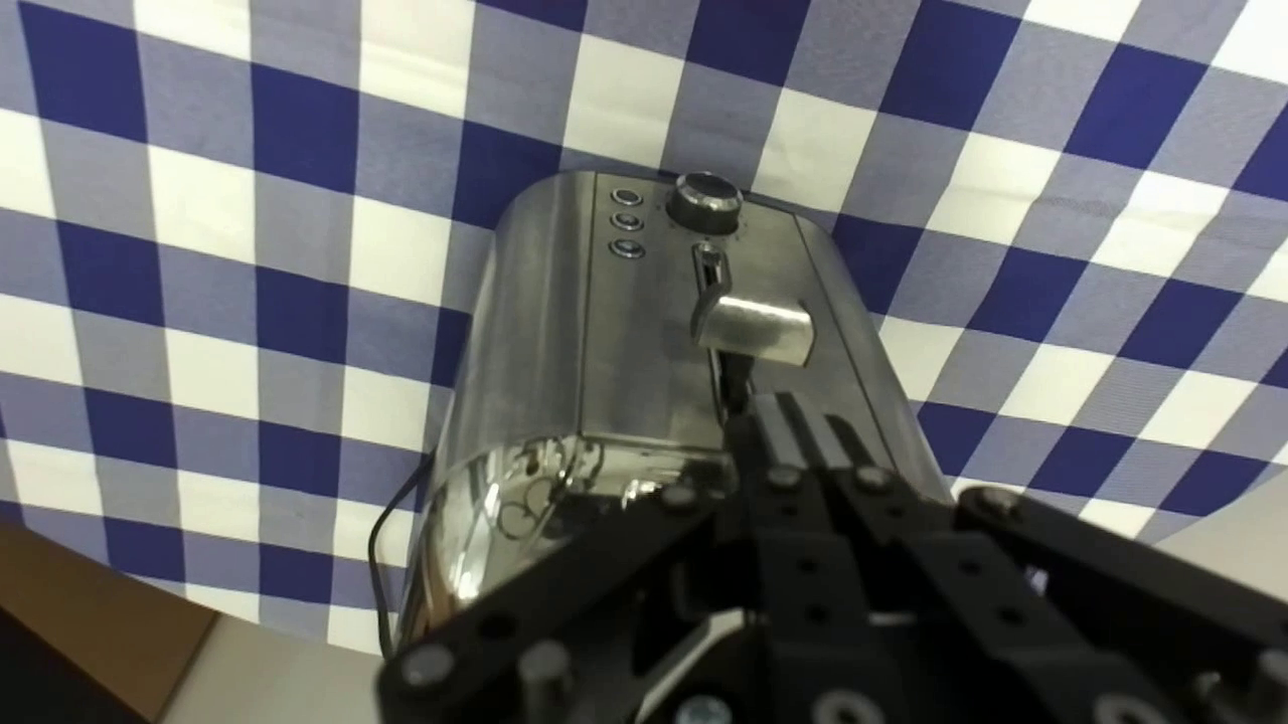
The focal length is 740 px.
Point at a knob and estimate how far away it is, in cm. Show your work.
Position in the image: (704, 202)
Endpoints: (671, 191), (738, 214)
Span in pixels = sqrt((738 - 671)^2 + (214 - 191)^2) = 71 px
Real span ≈ 2.6 cm
Distance = focal length * real span / span in pixels = 740 * 2.6 / 71 = 27.1 cm
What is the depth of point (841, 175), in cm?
31.2
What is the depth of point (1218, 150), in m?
0.311
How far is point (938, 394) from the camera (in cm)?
37.5
